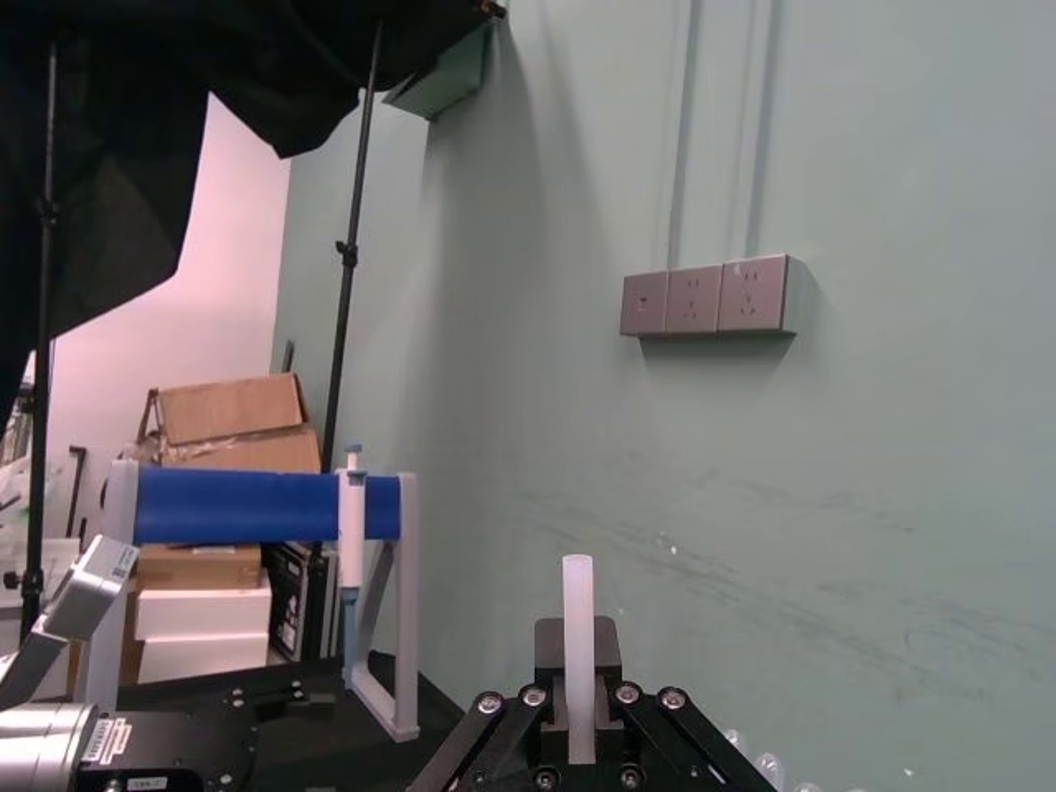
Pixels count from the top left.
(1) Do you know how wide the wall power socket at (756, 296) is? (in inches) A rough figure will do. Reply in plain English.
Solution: Close to 3 inches.
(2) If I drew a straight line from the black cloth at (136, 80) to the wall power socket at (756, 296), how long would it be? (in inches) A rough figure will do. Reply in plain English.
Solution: Just about 44 inches.
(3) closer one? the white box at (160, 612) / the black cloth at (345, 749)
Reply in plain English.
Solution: The black cloth sits closer.
